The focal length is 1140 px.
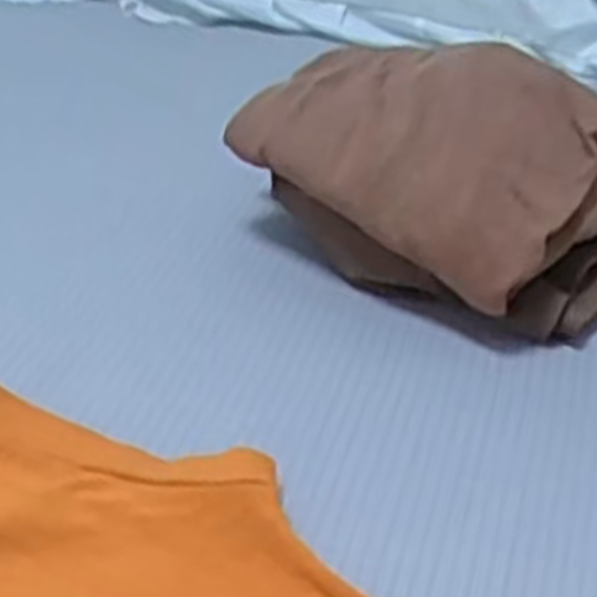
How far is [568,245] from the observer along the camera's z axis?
20.74 inches

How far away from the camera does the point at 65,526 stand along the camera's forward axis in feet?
1.385

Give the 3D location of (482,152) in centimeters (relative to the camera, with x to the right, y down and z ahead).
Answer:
(8.4, -6.7, 52.3)

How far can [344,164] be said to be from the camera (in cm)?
54.3

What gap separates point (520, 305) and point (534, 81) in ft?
0.349

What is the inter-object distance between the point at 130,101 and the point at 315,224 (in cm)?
40.6

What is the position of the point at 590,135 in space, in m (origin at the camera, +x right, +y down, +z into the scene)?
(0.133, -0.075, 0.523)

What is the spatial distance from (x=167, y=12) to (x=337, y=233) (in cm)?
39.2

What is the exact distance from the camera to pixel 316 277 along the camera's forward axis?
590mm

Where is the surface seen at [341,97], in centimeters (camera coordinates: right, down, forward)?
(2.1, -10.0, 56.6)

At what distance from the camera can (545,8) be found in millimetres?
819

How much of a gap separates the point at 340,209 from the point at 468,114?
7.6cm

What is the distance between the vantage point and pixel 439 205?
51.7 centimetres

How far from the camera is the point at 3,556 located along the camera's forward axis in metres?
0.408

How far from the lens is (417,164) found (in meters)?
0.531

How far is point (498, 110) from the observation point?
541mm
